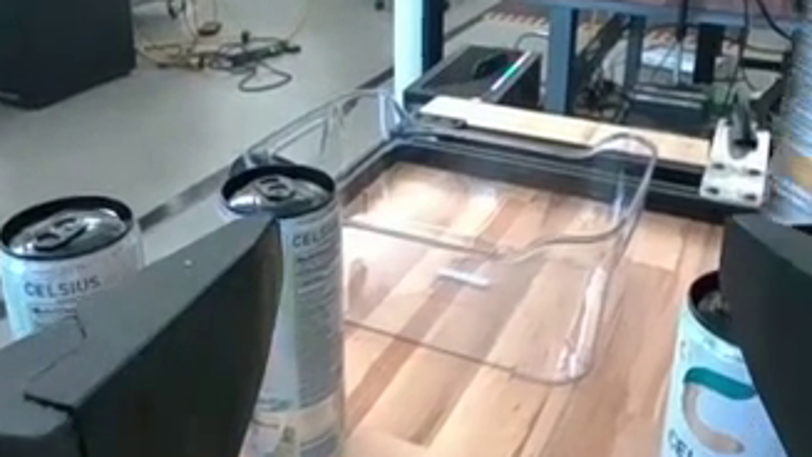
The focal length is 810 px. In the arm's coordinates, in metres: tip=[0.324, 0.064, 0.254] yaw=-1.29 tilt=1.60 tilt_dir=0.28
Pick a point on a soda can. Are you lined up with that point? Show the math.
Soda can: at (718, 438)
Going straight down, the gripper lands: below the image
Error right in the image ~ 0.090 m
Error up in the image ~ 0.134 m
Image right, in the arm's axes = (cos(yaw), sin(yaw)) = (cos(-1.29), sin(-1.29)) = (0.277, -0.961)
Image up, in the arm's axes = (-sin(yaw), cos(yaw)) = (0.961, 0.277)
Move = error right * image right + error up * image up = 0.090 * (0.277, -0.961) + 0.134 * (0.961, 0.277) = (0.154, -0.049) m
Goal = tip + move = (0.324, 0.064) + (0.154, -0.049) = (0.478, 0.015) m
Distance to move = sqrt(0.154**2 + (-0.049)**2) = 0.162 m
Lined up (within 0.02 m)? 0.162 >= 0.02, so no
